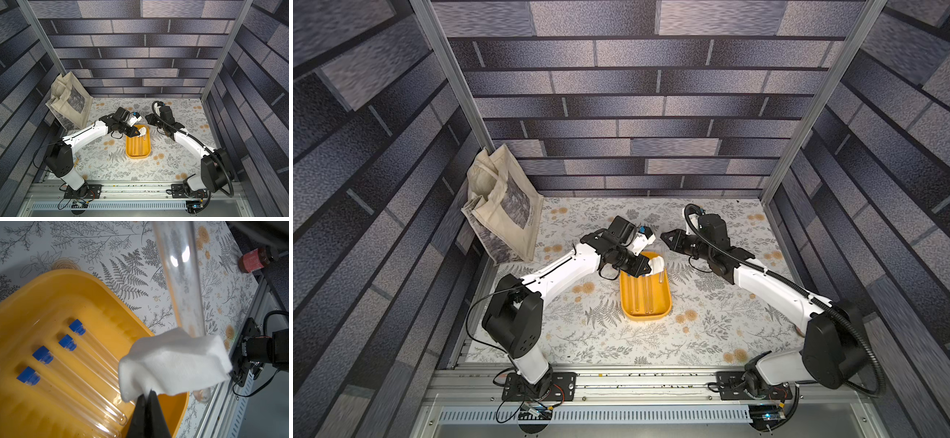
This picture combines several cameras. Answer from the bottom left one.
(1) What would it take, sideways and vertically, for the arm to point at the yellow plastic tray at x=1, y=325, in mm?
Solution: Left: 134 mm, up: 26 mm
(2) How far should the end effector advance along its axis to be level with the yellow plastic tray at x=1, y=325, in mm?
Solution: ~50 mm
